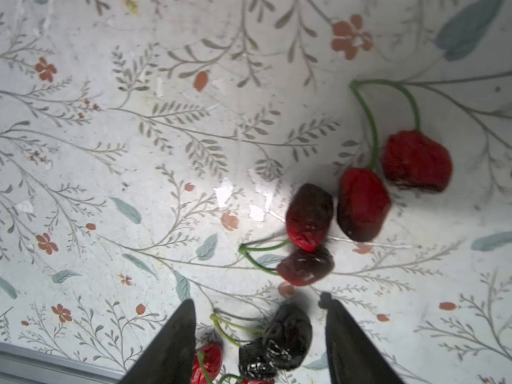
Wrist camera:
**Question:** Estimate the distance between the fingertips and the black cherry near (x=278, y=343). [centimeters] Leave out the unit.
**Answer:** 6.2

